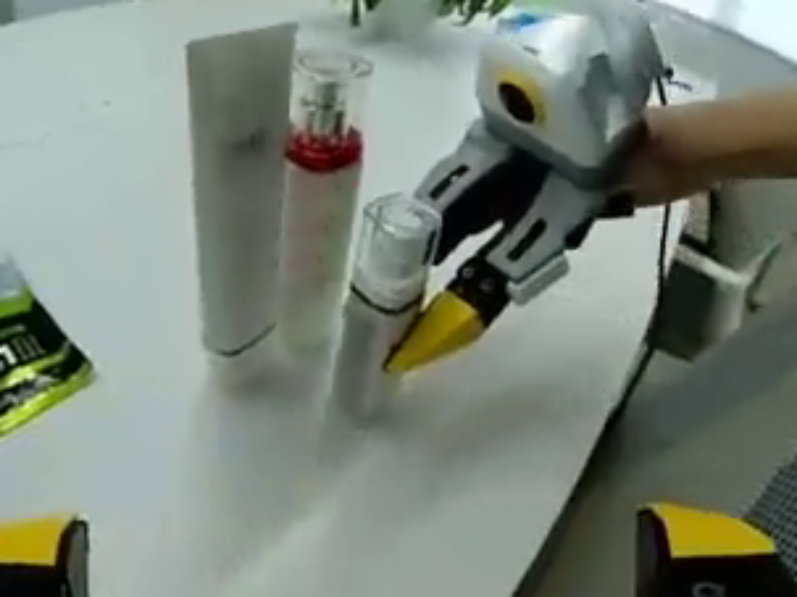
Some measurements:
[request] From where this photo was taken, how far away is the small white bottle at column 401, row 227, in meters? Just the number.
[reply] 0.228
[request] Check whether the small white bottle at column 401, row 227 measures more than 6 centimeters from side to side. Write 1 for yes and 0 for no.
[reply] 0
